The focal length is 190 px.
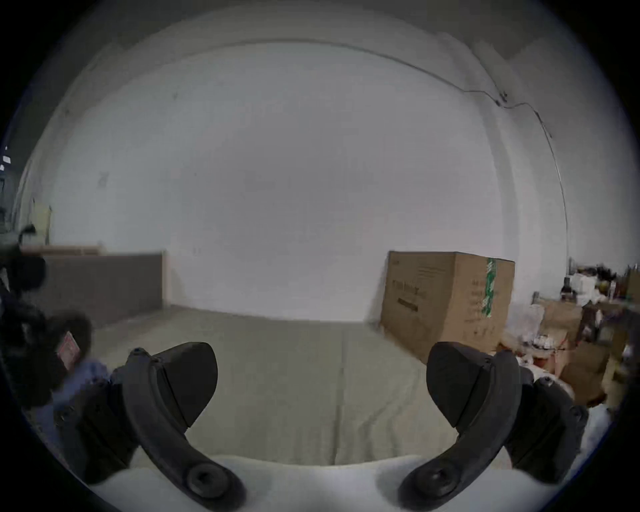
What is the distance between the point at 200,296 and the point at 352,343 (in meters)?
0.991

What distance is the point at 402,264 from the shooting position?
102.7cm

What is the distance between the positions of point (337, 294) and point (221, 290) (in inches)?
29.24

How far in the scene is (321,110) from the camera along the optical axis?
3.670ft

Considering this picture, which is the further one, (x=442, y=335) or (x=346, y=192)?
(x=346, y=192)

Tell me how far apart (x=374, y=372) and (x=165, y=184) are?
1722 millimetres

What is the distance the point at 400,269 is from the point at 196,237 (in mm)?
1303

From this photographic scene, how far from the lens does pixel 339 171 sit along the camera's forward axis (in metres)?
1.139

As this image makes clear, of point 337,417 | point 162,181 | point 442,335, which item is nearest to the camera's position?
point 337,417

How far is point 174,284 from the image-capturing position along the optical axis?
105.5 cm

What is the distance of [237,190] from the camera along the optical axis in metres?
1.093

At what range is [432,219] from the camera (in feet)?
3.927

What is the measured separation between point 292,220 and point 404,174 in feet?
2.771

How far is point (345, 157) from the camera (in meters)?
1.138

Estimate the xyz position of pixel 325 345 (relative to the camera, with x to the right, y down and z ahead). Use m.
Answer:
(0.025, 0.420, 0.831)

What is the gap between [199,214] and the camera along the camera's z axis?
1072 millimetres

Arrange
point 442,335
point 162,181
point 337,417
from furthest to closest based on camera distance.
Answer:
point 162,181
point 442,335
point 337,417

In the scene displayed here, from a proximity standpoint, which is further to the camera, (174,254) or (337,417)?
(174,254)

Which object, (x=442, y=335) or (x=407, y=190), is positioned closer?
(x=442, y=335)

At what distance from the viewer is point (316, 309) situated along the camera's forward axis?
116.0 centimetres

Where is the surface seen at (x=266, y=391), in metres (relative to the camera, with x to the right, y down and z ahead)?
(-0.161, 0.408, 0.464)

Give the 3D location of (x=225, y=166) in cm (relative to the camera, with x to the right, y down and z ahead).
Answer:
(-63.7, -60.7, 108.0)

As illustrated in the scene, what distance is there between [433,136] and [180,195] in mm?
1999
